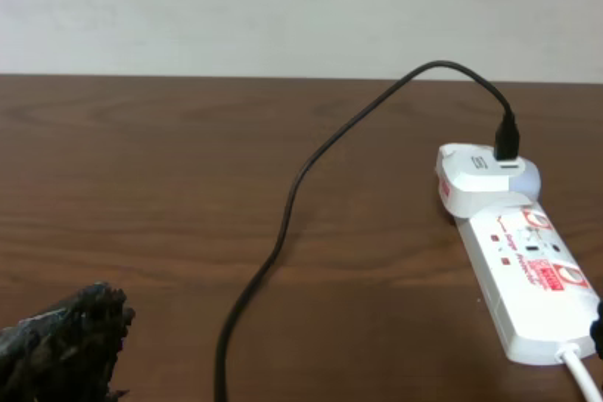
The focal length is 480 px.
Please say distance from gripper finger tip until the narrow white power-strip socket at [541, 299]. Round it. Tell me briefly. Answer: Approximately 9 inches.
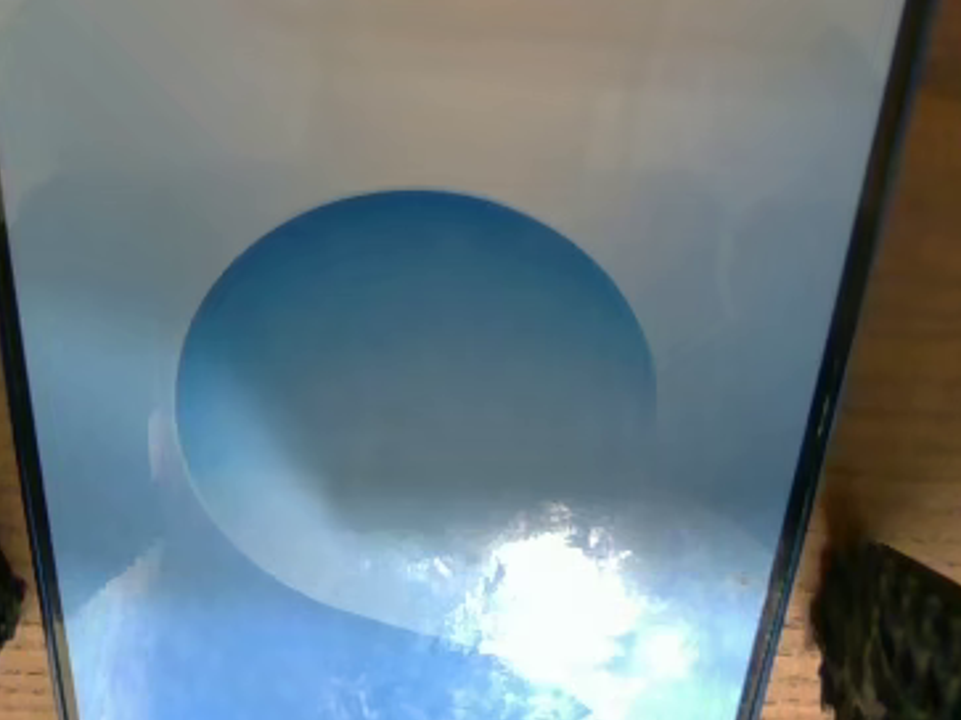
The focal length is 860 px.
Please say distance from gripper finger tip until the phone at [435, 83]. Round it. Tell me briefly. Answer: Approximately 2 inches.
